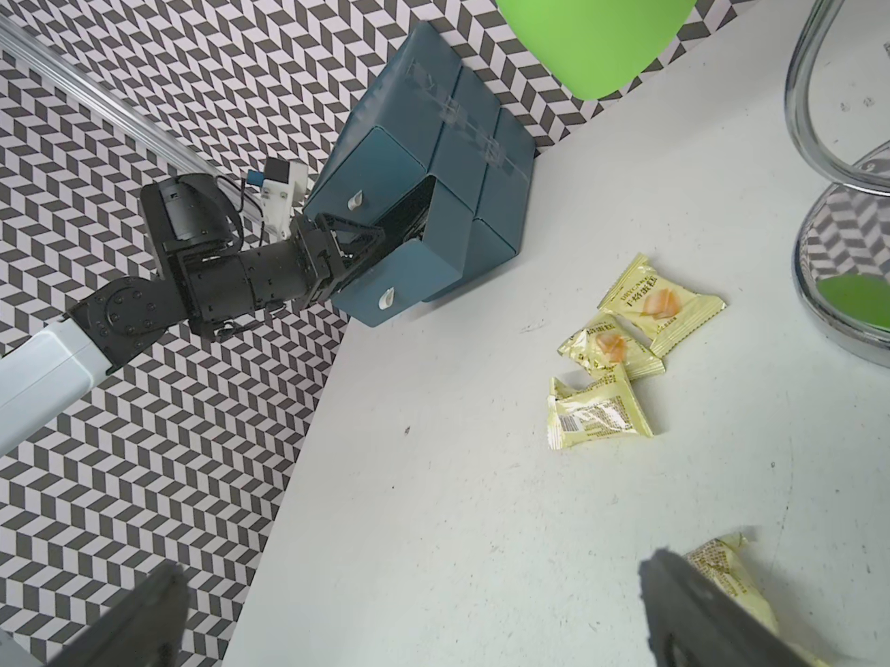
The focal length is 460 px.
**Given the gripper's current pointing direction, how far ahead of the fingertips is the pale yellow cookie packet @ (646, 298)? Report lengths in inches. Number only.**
9.9

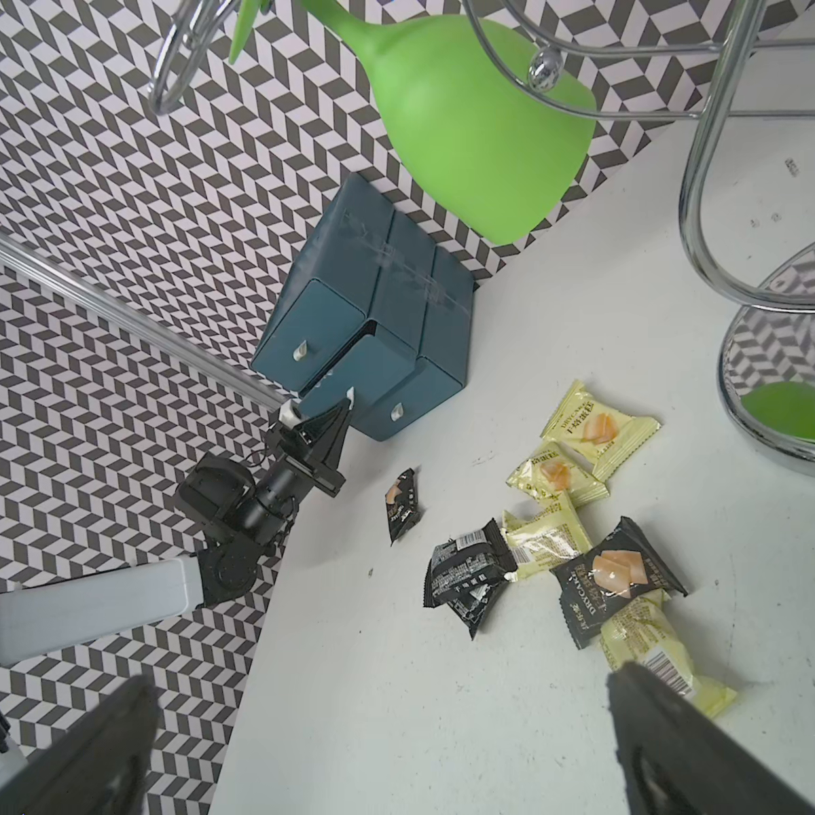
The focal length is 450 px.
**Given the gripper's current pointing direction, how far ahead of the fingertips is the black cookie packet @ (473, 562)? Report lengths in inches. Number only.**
8.5

